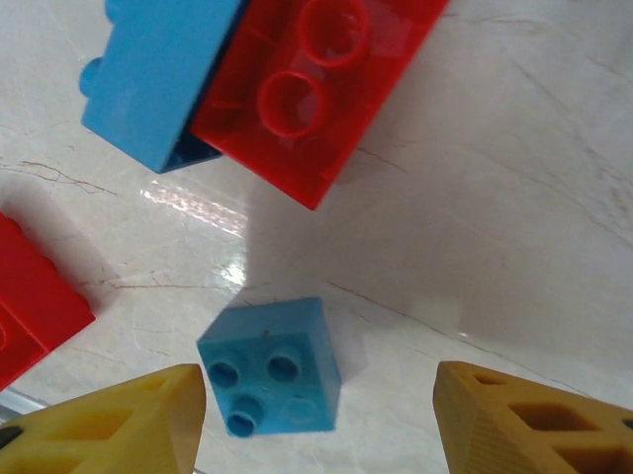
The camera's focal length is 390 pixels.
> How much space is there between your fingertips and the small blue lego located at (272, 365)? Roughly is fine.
14 millimeters
